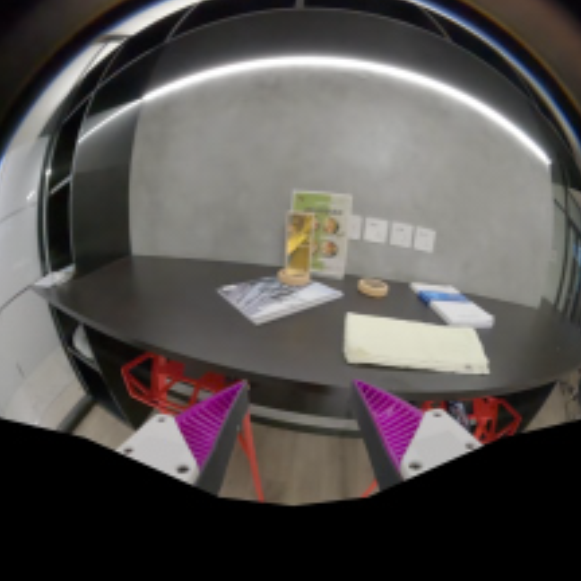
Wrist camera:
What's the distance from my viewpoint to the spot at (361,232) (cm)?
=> 84.3
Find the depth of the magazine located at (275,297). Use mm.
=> 653
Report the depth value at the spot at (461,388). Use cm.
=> 33.0
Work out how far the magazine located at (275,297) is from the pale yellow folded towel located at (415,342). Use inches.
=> 15.1
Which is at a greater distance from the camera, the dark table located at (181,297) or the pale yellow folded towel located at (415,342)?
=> dark table
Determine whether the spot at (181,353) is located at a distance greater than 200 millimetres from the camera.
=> Yes
